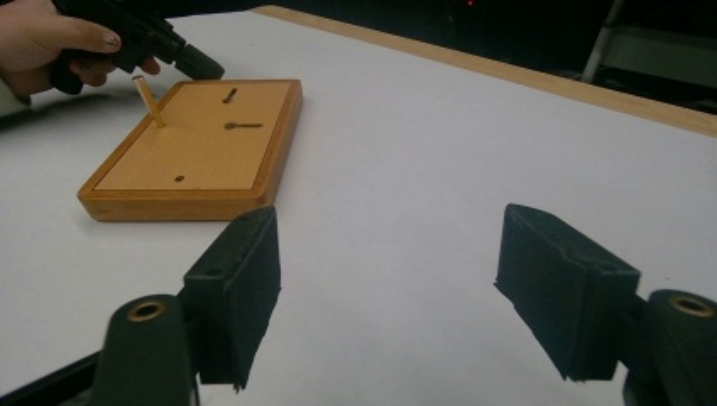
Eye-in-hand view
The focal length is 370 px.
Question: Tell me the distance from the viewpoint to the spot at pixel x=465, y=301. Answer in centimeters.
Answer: around 19.0 cm

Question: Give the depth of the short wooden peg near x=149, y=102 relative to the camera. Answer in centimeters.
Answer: around 27.2 cm

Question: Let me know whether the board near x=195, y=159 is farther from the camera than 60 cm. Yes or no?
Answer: no

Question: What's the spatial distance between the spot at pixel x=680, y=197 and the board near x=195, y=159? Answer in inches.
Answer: around 13.0 in

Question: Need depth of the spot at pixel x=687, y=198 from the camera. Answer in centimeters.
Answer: around 24.5 cm

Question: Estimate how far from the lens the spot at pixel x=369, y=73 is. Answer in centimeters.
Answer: around 40.6 cm

